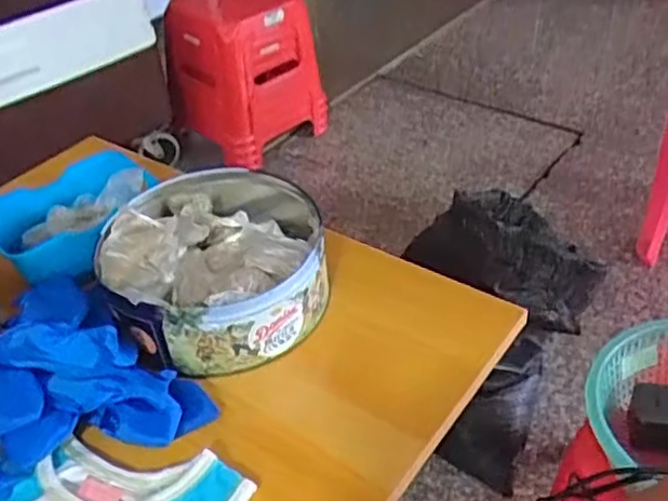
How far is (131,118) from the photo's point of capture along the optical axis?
4.771 ft

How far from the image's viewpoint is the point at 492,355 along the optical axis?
0.55 meters

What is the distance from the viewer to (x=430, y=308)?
0.58 metres

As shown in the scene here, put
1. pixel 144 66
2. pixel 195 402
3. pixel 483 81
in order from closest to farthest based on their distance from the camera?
pixel 195 402 → pixel 144 66 → pixel 483 81

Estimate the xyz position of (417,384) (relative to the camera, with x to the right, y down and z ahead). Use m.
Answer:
(0.064, 0.103, 0.538)

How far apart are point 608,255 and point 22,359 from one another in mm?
1066

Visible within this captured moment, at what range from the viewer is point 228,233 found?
2.112 feet

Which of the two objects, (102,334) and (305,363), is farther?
(305,363)

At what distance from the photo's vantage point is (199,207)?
25.71 inches

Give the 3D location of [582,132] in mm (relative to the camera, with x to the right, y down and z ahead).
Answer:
(555, -265, 1577)

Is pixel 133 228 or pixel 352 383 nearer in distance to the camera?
pixel 352 383

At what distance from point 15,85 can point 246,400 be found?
3.112ft

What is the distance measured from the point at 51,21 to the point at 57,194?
687mm

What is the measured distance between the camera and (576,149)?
1.54 metres

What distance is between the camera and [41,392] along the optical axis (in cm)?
49.7

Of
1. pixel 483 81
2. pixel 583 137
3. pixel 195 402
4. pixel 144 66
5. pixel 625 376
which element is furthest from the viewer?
pixel 483 81

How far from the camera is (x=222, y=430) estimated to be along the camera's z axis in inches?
20.13

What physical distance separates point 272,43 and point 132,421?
1098mm

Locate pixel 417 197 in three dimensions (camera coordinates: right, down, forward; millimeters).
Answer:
(178, -114, 1500)

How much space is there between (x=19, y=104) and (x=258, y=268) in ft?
3.06

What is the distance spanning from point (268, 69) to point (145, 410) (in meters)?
1.14

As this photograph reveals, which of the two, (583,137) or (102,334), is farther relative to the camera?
(583,137)

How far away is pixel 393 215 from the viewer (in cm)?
146.5
